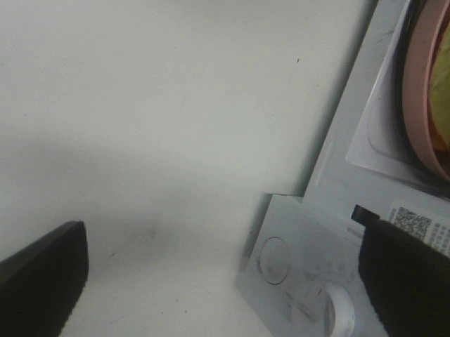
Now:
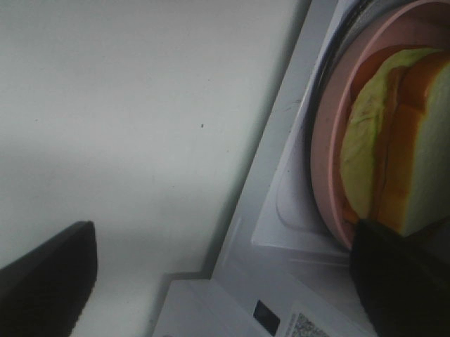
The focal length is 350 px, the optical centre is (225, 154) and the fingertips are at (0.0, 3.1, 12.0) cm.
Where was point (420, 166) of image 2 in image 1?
out of view
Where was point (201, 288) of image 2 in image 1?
[298, 202]
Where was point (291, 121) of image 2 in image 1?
[383, 52]
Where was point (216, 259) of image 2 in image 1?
[306, 184]
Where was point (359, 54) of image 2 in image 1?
out of view
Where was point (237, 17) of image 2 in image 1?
out of view
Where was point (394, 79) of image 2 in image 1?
out of view
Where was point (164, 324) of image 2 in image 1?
[268, 229]
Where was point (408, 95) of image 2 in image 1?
out of view
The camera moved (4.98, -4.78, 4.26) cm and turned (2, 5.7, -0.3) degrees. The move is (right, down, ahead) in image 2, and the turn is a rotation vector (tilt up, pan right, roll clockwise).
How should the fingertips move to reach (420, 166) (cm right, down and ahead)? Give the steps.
Same point in image 1: out of view, so can't triangulate
Depth by eye ≈ 25.0 cm
Right of the camera ≈ 13.7 cm
Down from the camera ≈ 0.8 cm
Offset = (right, down, depth) − fingertips = (13.7, 0.8, 25.0) − (0.0, 3.1, 12.0) = (13.7, -2.3, 13.0) cm
Between the fingers? no
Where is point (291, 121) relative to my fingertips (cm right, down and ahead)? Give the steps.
Same point in image 1: (383, 52)
Lens distortion: small
Corrected for the turn = (383, 52) rotated by (-2, -5.7, 0.3) degrees = (342, 69)
Parallax in y = 69 − 121 = -52 px
Pixels from centre = 69 − 154 = -85 px
Depth = (focal length × move down − pixels from centre × move ahead) ÷ parallax = (350 × (-4.78) − (-85) × 4.26) ÷ (-52) = (-1673 − (-362.1)) ÷ (-52) = -1310.9 ÷ (-52) = 25.2 cm
Right of the camera = (x − centre x) × depth ÷ focal length = (291 − 225) × 25.2 ÷ 350 = 4.8 cm
Down from the camera = (y − centre y) × depth ÷ focal length = (121 − 154) × 25.2 ÷ 350 = -2.4 cm
Offset = (right, down, depth) − fingertips = (4.8, -2.4, 25.2) − (0.0, 3.1, 12.0) = (4.8, -5.5, 13.2) cm
Between the fingers? no
